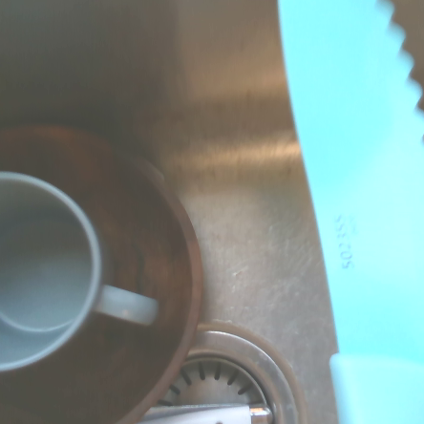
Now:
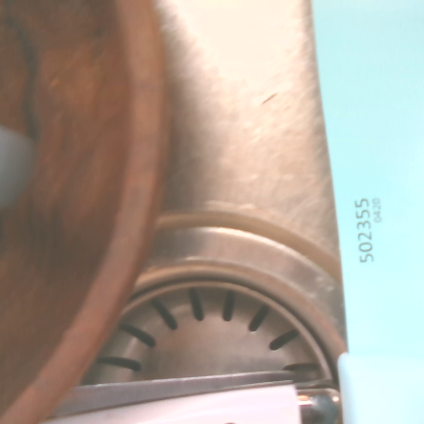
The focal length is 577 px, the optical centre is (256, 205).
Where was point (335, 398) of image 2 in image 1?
[268, 412]
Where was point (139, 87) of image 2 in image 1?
[194, 282]
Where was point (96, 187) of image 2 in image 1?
[169, 315]
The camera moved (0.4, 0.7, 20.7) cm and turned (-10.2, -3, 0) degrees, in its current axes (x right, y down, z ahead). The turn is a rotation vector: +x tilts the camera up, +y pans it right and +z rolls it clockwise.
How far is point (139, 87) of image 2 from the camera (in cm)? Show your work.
Match in image 1: (194, 282)
Lens distortion: small
Corrected for the turn = (194, 282) rotated by (10.2, 3, 0) degrees = (225, 179)
Disparity in y = 179 - 87 = 92 px
Pixels from centre = 179 - 205 = -26 px
Depth = (focal length * move down - pixels from centre * move ahead) / disparity = (577 * 0.7 - (-26) * 20.7) / 92 = (403.9 - (-538.2)) / 92 = 942.1 / 92 = 10.2 cm
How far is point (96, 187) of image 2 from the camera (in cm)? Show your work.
Match in image 1: (169, 315)
Lens distortion: small
Corrected for the turn = (169, 315) rotated by (10.2, 3, 0) degrees = (201, 211)
Disparity in x = 201 - 96 = 105 px
Pixels from centre = 201 - 256 = -55 px
Depth = (focal length * move right - pixels from centre * move ahead) / disparity = (577 * 0.4 - (-55) * 20.7) / 105 = (230.8 - (-1138.5)) / 105 = 1369.3 / 105 = 13.0 cm
